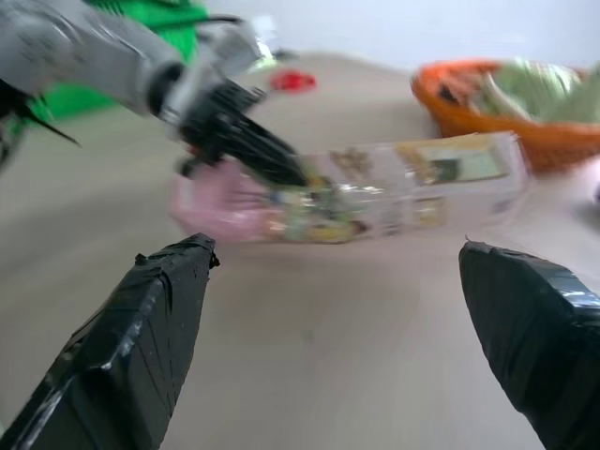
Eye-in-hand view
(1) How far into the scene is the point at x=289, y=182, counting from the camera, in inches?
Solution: 11.1 inches
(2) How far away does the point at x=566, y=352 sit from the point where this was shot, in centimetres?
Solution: 6.1 centimetres
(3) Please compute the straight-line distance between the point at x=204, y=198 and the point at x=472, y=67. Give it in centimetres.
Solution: 42.4 centimetres
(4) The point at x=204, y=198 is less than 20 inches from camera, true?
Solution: yes
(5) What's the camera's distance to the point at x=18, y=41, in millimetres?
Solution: 240 millimetres
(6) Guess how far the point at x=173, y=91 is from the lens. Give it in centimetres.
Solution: 27.3 centimetres
